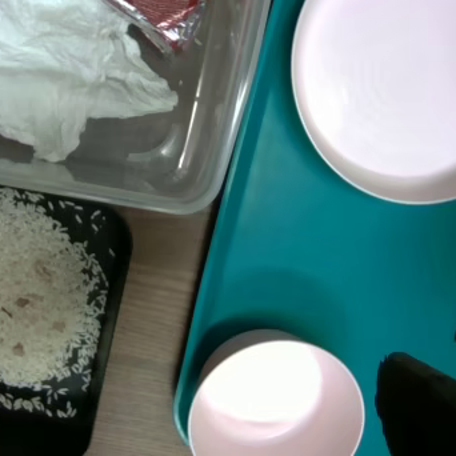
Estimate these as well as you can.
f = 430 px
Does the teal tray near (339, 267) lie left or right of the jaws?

right

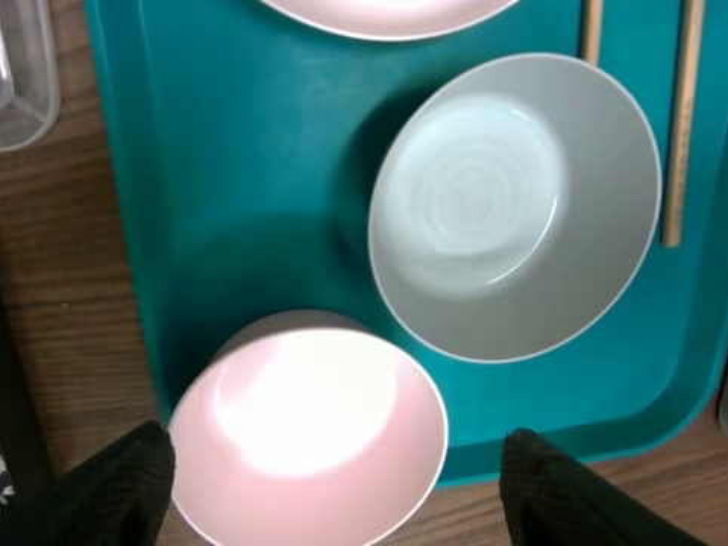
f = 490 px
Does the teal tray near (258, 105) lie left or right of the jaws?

left

